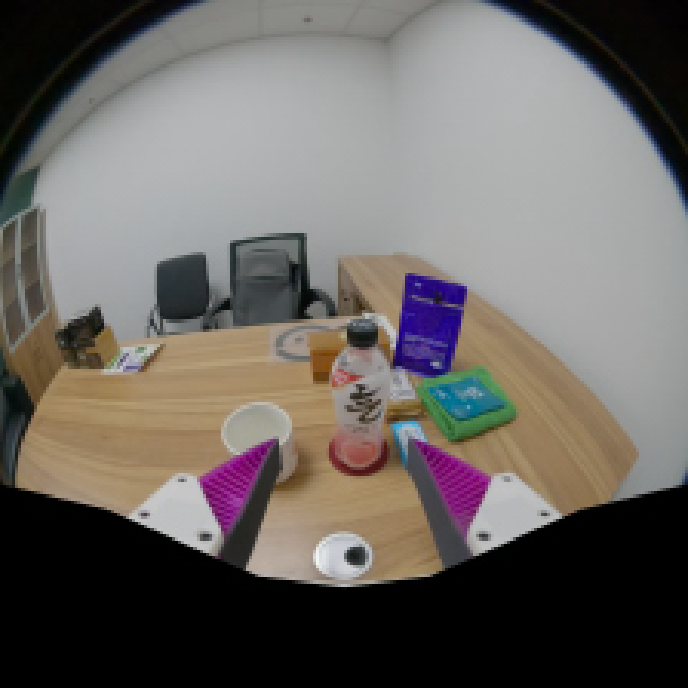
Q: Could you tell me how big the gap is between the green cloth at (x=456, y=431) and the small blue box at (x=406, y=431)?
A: 3 centimetres
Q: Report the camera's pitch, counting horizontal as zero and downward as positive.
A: 31°
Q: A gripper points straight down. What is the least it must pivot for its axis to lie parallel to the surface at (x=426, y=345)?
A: 13°
